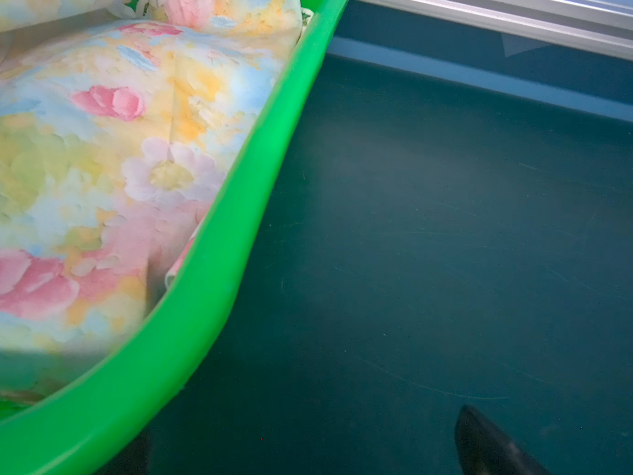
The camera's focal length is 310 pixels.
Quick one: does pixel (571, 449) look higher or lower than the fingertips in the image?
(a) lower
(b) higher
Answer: a
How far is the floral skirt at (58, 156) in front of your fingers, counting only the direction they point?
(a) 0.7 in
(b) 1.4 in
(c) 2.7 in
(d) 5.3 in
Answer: c
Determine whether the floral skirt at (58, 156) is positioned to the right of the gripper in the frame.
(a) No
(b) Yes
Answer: a
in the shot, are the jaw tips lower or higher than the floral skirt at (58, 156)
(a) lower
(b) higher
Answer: a
